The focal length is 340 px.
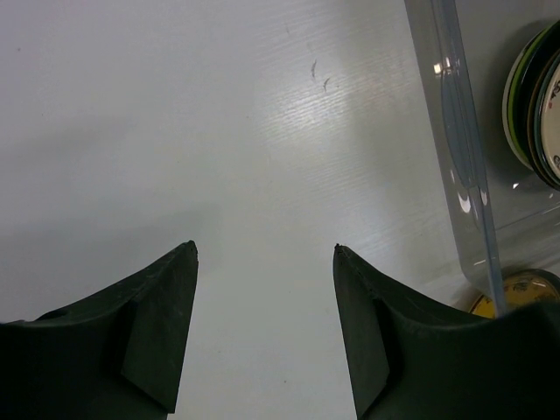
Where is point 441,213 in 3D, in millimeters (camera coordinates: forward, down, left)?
(359, 4, -166)

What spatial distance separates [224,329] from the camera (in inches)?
13.39

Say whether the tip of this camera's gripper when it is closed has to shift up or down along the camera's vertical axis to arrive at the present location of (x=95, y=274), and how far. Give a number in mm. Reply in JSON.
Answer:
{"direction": "down", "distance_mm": 39}

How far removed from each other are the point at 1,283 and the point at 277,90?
0.290 metres

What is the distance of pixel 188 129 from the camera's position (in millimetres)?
293

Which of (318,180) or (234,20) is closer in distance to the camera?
(234,20)

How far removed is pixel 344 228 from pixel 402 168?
8.3 cm

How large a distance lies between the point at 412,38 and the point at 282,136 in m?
0.151

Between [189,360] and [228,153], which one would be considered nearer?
[228,153]

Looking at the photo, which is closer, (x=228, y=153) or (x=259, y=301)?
(x=228, y=153)

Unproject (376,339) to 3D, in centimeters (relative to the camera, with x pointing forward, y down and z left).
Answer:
(8.5, 3.2, -2.3)

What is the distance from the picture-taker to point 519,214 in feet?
1.238

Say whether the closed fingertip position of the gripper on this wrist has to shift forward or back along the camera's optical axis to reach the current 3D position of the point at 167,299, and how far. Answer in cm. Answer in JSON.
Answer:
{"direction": "back", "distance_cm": 4.2}

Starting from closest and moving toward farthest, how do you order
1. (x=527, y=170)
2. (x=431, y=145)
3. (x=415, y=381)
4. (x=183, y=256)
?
1. (x=415, y=381)
2. (x=183, y=256)
3. (x=431, y=145)
4. (x=527, y=170)

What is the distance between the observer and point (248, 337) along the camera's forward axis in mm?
347

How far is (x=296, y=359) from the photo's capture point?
36.4 cm

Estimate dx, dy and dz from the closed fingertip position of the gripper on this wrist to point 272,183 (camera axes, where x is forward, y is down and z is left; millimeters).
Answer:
(168, -44, 3)

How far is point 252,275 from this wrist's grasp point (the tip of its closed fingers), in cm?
19.1

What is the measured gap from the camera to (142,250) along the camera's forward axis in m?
0.308

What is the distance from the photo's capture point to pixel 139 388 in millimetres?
86

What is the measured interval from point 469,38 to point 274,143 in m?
0.212

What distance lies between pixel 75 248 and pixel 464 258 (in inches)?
15.34

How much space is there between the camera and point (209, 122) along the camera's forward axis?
11.62 inches

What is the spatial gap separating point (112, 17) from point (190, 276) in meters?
0.238

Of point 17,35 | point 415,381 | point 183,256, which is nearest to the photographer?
point 415,381

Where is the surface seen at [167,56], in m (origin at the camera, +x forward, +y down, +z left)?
(0.277, -0.125, 0.094)

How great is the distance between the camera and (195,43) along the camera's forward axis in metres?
0.279
